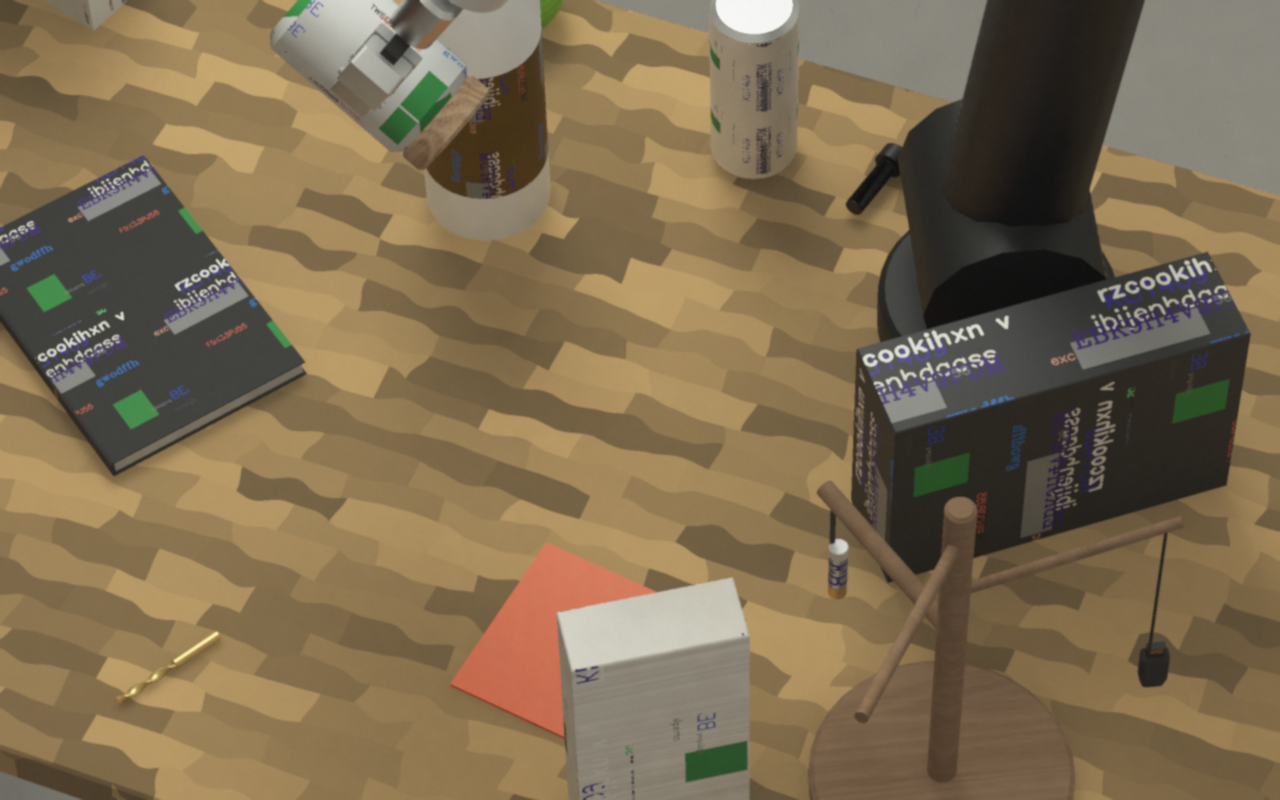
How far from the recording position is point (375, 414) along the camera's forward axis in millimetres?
2502

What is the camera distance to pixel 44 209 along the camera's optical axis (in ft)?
8.474

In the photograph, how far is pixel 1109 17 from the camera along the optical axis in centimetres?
225.6

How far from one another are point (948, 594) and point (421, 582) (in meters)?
0.377

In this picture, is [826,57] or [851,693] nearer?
[851,693]

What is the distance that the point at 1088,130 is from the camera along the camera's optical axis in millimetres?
2335

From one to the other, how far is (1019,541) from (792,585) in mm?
133

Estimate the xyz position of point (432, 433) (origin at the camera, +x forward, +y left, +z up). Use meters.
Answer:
(2.493, 0.122, -0.020)

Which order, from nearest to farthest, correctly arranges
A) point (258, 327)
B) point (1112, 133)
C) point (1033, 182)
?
1. point (1033, 182)
2. point (258, 327)
3. point (1112, 133)

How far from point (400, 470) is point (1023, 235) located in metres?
0.390

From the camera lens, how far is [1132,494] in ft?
7.984

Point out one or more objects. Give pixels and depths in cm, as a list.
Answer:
- jar (416, 100): 226.6 cm
- box (1051, 411): 233.9 cm

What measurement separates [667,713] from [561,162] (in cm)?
49.5

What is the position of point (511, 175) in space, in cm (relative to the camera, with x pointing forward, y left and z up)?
(253.4, 7.7, 13.4)

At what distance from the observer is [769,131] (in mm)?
2562

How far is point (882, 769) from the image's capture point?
7.661ft

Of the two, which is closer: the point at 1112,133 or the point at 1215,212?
the point at 1215,212

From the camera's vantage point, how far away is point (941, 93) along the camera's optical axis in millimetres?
3748
